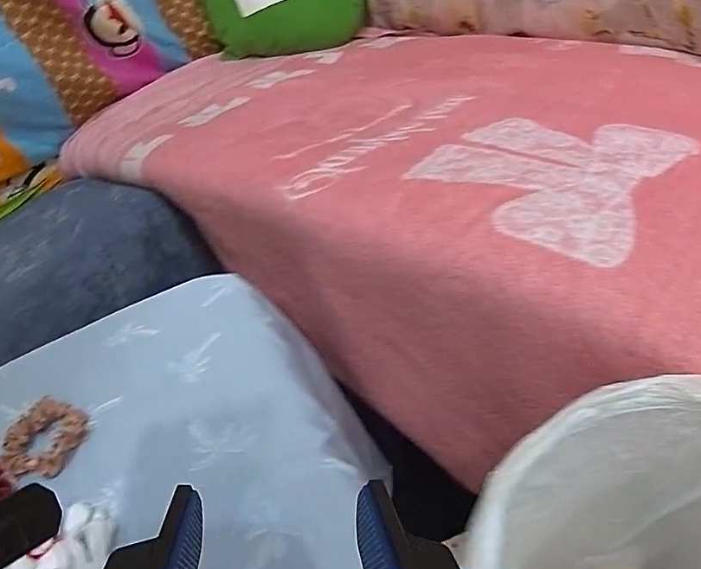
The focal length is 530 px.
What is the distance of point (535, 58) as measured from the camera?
738mm

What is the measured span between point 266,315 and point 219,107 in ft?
1.670

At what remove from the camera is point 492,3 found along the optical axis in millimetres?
921

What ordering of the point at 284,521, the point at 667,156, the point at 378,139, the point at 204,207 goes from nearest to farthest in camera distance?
the point at 284,521 < the point at 667,156 < the point at 378,139 < the point at 204,207

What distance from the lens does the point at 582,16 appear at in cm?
80.3

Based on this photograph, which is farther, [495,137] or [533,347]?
[495,137]

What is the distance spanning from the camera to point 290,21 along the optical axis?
106.8 cm

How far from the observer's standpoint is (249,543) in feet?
0.850

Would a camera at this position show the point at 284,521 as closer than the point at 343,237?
Yes

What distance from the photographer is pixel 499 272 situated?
0.356 m

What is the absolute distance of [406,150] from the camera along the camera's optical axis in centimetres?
52.3

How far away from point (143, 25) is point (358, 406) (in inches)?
36.10

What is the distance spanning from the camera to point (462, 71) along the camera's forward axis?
2.368 feet

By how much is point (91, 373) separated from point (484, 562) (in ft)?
1.145

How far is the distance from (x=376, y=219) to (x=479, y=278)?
0.355 feet

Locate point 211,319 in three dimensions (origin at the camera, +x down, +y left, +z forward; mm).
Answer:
(28, 115, 435)

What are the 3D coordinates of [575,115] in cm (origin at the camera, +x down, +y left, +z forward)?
(-19.3, -25.1, 53.8)

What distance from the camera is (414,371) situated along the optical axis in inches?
18.32

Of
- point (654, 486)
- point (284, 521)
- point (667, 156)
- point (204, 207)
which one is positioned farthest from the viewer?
point (204, 207)

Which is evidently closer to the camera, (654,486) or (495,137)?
(654,486)

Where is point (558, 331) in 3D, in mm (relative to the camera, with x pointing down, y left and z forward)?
(26, -134, 326)

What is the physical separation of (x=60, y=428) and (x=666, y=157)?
22.76 inches

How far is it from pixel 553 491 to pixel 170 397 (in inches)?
10.53
